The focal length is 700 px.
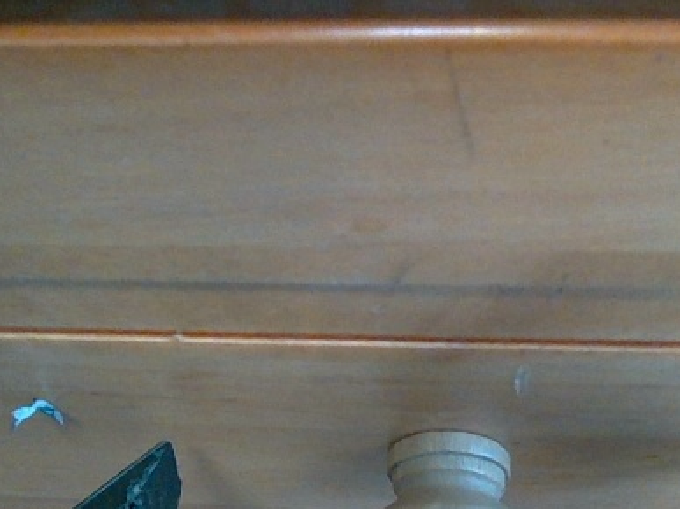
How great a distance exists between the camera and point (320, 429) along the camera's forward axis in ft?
0.327

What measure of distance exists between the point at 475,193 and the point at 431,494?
0.048m

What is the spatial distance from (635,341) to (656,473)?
38 millimetres

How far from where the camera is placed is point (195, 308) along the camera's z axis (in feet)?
0.263

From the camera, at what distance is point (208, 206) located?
6.7 cm

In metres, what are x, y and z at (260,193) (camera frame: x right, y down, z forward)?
(-0.007, -0.005, 0.065)

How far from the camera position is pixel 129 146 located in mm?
63

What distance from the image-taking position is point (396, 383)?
88 mm

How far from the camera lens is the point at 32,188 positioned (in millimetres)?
68

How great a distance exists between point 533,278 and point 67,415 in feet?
0.236

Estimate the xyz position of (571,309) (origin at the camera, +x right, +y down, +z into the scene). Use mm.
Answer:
(25, 6, 73)

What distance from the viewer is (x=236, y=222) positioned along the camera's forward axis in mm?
68

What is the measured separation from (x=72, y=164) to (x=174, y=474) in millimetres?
50

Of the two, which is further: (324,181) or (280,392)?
(280,392)

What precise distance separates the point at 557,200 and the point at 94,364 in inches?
2.47

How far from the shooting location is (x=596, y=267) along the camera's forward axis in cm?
6.7

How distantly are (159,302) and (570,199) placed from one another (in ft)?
0.151

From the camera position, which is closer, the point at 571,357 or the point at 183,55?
the point at 183,55

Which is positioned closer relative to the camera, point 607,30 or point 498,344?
point 607,30

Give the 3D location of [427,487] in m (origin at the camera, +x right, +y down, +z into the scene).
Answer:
(0.012, 0.032, 0.093)

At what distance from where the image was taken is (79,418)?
0.344 ft
